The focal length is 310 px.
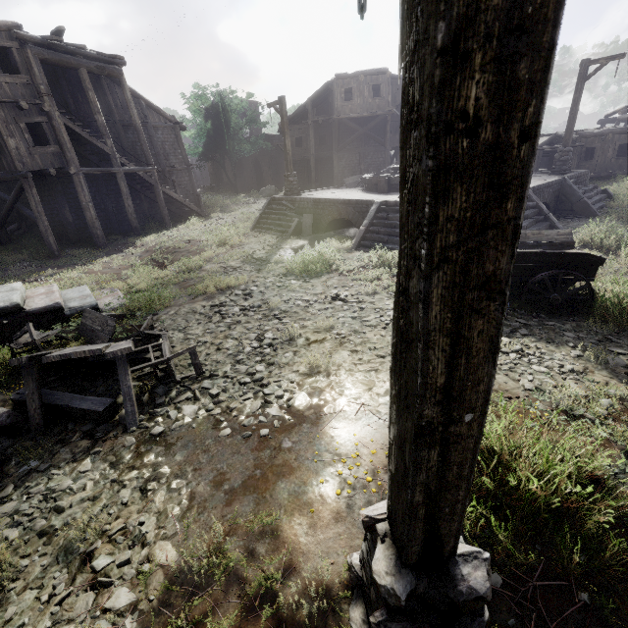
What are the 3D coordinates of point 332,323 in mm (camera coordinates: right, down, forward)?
(389, 200, 6734)

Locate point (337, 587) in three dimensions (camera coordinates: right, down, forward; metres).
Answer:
(0.19, 2.25, 2.58)

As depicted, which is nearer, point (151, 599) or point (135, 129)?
point (151, 599)

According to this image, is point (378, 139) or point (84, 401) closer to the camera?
point (84, 401)

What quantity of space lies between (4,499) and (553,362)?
7.58 meters

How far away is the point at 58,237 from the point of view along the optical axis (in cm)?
1877

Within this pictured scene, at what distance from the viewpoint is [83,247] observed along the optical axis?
663 inches

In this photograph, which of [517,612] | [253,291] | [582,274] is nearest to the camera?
[517,612]

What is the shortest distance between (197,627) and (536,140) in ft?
11.9

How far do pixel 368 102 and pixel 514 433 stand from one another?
1197 inches

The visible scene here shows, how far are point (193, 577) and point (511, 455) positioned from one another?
130 inches

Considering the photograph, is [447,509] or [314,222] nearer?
[447,509]

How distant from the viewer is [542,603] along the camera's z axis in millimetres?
2396

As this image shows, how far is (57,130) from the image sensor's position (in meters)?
15.4

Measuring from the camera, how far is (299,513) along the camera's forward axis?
317 cm

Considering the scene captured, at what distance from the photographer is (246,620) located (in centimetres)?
246

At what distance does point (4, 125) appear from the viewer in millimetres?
13781

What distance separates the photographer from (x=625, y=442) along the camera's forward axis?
139 inches

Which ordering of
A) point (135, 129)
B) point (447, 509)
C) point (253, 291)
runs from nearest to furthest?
point (447, 509)
point (253, 291)
point (135, 129)

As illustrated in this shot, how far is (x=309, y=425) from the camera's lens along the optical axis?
423 cm

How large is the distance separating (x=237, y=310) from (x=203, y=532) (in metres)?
5.35

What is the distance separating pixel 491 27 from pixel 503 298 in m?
0.68

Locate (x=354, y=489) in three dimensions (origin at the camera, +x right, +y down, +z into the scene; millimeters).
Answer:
(436, 1874, 3359)
